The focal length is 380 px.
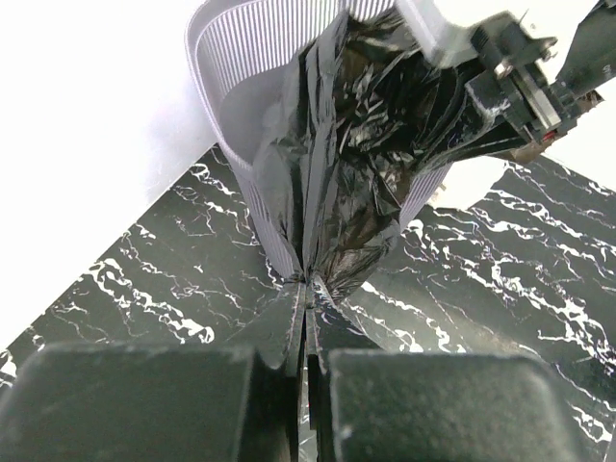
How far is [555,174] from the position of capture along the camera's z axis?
0.638 metres

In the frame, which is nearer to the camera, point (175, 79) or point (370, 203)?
point (370, 203)

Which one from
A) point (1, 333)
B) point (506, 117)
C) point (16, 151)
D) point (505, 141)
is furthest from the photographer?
point (1, 333)

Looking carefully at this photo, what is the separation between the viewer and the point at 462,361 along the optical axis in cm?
3.6

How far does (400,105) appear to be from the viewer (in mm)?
273

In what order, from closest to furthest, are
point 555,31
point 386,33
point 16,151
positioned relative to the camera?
1. point 555,31
2. point 386,33
3. point 16,151

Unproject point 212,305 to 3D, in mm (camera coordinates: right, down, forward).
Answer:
(-137, 100, 528)

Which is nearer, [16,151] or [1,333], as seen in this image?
[16,151]

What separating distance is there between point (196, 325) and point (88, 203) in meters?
0.215

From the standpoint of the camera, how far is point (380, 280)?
1.801 feet

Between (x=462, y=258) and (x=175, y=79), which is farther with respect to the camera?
(x=462, y=258)

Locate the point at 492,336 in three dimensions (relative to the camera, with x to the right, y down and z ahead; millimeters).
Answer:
(255, 142, 519)

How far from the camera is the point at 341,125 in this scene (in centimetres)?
27.5

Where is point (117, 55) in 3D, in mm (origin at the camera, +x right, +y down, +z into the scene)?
(-209, -195, 404)

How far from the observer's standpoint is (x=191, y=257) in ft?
1.828

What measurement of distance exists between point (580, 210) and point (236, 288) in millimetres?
566

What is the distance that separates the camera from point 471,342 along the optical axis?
514 mm

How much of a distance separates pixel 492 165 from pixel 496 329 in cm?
23.2

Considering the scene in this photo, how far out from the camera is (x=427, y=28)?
0.441 feet

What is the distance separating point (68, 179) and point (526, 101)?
1.541ft

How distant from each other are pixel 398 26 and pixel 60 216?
43.5cm

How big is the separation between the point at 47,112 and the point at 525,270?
2.111 ft

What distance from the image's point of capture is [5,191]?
1.254ft
